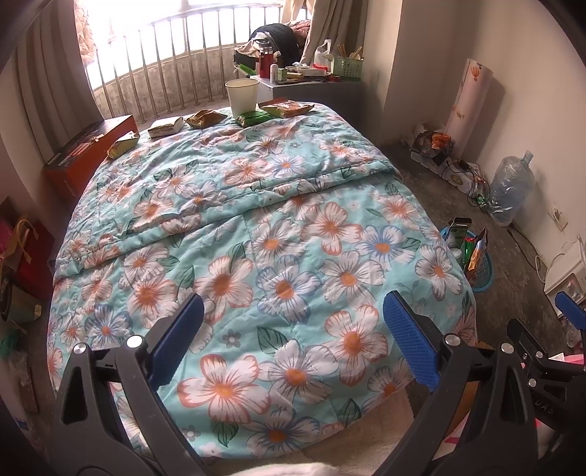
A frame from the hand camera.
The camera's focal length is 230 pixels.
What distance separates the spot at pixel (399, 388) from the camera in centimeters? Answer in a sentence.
From where the picture was taken, the spot at pixel (399, 388) is about 17.2 centimeters away.
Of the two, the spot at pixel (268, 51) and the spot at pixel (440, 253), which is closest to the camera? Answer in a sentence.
Looking at the spot at pixel (268, 51) and the spot at pixel (440, 253), what sits nearer the lens is the spot at pixel (440, 253).
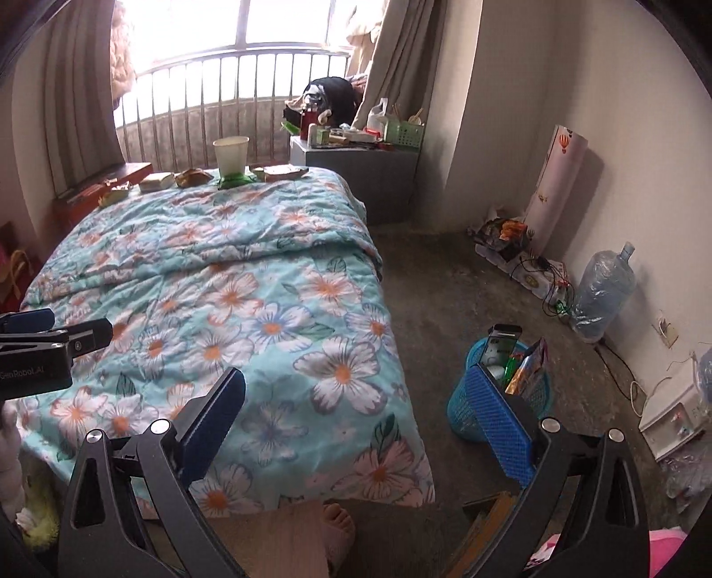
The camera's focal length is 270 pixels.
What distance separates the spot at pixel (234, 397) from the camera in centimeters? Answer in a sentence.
From where the picture was taken, the spot at pixel (234, 397) is about 9.5 centimeters away.
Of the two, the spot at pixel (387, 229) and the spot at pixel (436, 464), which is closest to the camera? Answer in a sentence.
Looking at the spot at pixel (387, 229) and the spot at pixel (436, 464), what sits nearer the lens is the spot at pixel (436, 464).
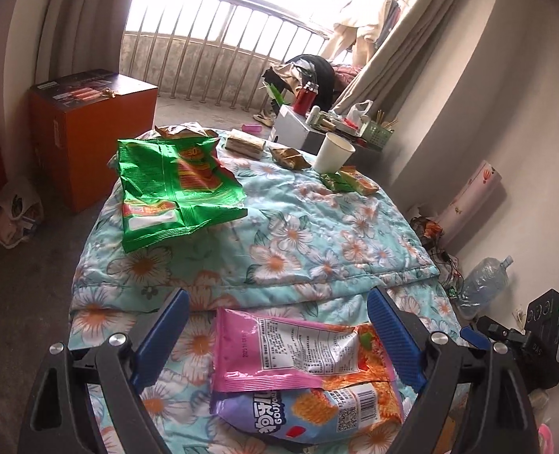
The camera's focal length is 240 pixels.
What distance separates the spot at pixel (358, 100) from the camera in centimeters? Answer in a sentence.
From where the picture was taken, the spot at pixel (358, 100) is about 133.9 centimeters away.
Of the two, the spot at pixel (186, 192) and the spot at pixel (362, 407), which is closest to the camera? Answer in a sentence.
Looking at the spot at pixel (186, 192) and the spot at pixel (362, 407), what sits nearer the lens is the spot at pixel (362, 407).
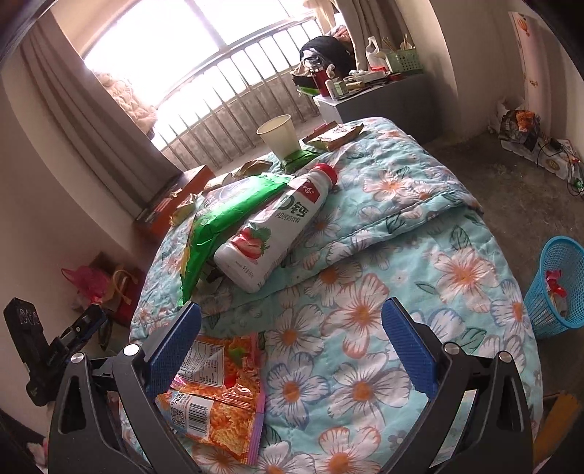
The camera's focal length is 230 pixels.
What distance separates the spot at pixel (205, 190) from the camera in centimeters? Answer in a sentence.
From where the picture was taken, the spot at pixel (205, 190) is about 50.4 centimeters away.
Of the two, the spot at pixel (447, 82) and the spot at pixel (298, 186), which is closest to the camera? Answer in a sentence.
Looking at the spot at pixel (447, 82) and the spot at pixel (298, 186), what sits nearer the lens is the spot at pixel (298, 186).
